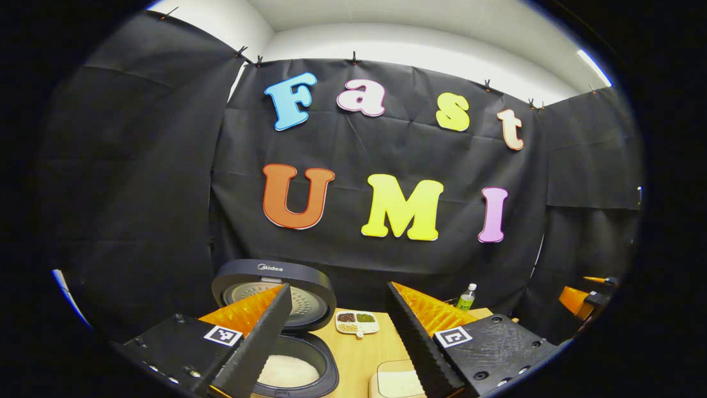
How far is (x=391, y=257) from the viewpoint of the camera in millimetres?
836

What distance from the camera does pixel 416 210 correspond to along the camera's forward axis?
2.771ft

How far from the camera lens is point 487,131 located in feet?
2.63

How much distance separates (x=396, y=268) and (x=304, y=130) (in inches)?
31.59

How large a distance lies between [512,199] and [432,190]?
16.82 inches

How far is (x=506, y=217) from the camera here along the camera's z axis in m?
0.76

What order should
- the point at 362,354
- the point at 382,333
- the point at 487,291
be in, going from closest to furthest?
the point at 362,354, the point at 382,333, the point at 487,291

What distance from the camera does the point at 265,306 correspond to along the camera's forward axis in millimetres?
102

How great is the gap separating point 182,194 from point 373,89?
1008 mm

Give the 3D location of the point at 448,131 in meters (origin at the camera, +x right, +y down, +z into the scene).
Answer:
(0.442, -0.352, 0.821)

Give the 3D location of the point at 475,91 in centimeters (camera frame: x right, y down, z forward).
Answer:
(66.6, -65.8, 80.7)

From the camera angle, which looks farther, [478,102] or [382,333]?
[478,102]

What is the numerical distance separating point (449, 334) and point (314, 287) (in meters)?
0.24

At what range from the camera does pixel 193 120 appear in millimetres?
607

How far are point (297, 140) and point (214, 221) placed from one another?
58.1 centimetres

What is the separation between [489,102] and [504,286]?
106.7 cm

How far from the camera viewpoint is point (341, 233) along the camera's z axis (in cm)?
83.5

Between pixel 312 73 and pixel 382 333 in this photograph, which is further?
pixel 312 73

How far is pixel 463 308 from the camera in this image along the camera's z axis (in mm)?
577

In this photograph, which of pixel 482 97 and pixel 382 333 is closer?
pixel 382 333

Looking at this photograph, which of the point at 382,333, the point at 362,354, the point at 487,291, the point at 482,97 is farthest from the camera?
the point at 482,97

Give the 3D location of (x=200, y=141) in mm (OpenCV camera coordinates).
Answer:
(-668, -291, 676)

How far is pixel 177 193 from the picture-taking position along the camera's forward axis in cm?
60.8
